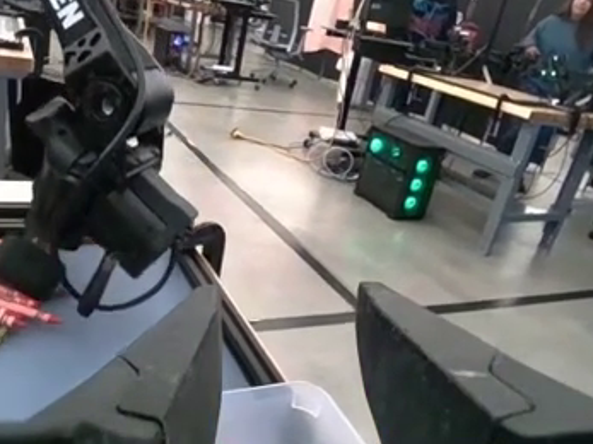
(1) From this vantage point, how far off is the spot at [183, 217]? (in meters) Answer in a sentence.
Solution: It's about 0.43 m away.
(2) From this vantage point, how far off is the spot at [434, 299]? (in meters) Answer in a sentence.
Solution: It's about 2.57 m away.
(3) From this vantage point, how far off is the spot at [378, 113]? (in meters) Answer in a sentence.
Solution: It's about 3.69 m away.
(4) From this vantage point, how far off is the spot at [305, 79]? (in meters) Answer in a sentence.
Solution: It's about 6.05 m away.
(5) From this vantage point, how far off is the spot at [369, 238]? (in meters) Answer in a sentence.
Solution: It's about 3.12 m away.
(6) From this vantage point, how far off is the spot at [111, 297]? (in meters) Answer in a sentence.
Solution: It's about 0.53 m away.
(7) what is distance between the spot at [111, 297] and the spot at [434, 299]
(in meters) Tell me briefly.
Solution: Straight line: 2.21 m.
